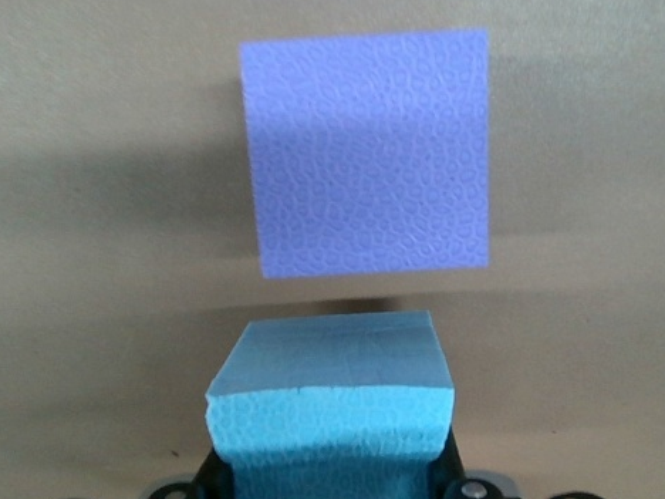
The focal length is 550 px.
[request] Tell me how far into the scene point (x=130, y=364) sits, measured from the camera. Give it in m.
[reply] 0.225 m
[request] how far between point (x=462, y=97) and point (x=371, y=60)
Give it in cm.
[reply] 2.3 cm
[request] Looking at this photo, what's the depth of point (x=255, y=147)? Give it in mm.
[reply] 135 mm
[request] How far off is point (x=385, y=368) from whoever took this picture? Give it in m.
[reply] 0.143 m
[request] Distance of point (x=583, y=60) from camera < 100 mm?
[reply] no
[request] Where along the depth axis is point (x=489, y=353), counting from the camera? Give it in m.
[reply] 0.212 m
